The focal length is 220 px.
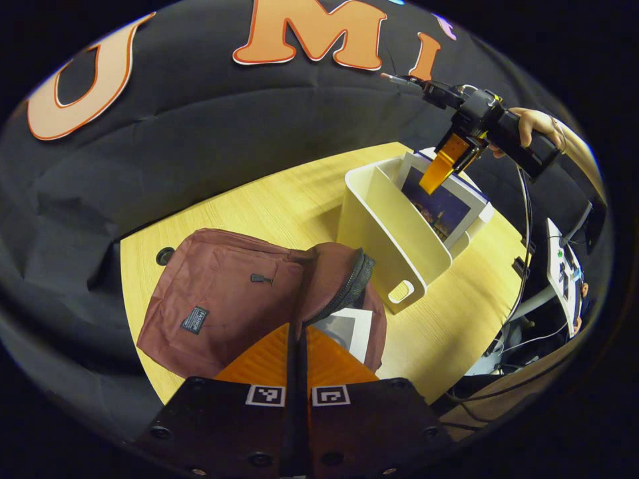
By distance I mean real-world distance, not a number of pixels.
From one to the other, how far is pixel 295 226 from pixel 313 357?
444 millimetres

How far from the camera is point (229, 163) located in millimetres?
462

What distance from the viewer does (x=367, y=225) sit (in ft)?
1.167

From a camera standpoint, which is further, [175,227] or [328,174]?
[328,174]

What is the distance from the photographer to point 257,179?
2.011 feet

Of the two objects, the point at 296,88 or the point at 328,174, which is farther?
the point at 328,174

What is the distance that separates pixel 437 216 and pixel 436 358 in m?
0.334

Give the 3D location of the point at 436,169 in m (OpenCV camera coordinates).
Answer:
(0.179, -0.118, 0.271)

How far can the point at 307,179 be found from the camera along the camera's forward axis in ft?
2.084

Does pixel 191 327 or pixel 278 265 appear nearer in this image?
pixel 191 327

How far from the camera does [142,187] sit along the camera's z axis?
1.133 feet

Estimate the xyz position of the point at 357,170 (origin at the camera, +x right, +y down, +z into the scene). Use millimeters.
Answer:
(69, -136, 352)

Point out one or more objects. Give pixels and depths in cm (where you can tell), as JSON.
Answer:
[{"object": "table", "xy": [278, 199], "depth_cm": 57.4}, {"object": "bookshelf", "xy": [391, 233]}, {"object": "schoolbag", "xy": [224, 293], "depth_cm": 31.0}]

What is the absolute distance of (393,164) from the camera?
0.398 metres

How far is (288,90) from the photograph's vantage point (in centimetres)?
35.4

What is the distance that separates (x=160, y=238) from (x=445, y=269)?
67.6cm

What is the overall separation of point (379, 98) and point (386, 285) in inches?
23.81

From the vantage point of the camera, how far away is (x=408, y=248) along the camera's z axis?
1.348 ft
